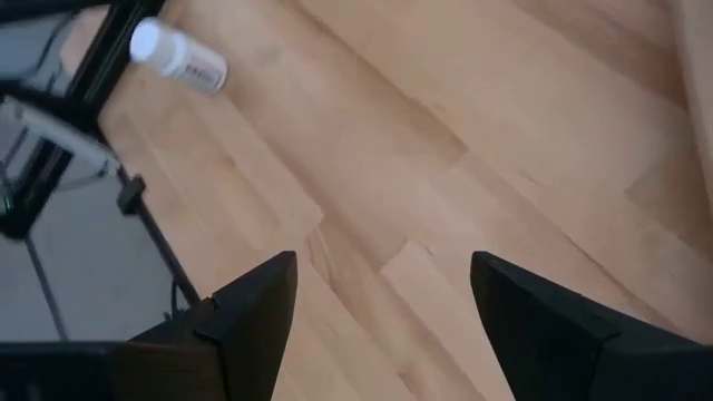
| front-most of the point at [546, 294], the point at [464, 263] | the point at [546, 294] |
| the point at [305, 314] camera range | 370mm |
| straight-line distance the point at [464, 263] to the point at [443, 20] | 218mm |
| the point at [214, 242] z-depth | 436mm |
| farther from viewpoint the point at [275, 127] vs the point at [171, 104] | the point at [171, 104] |
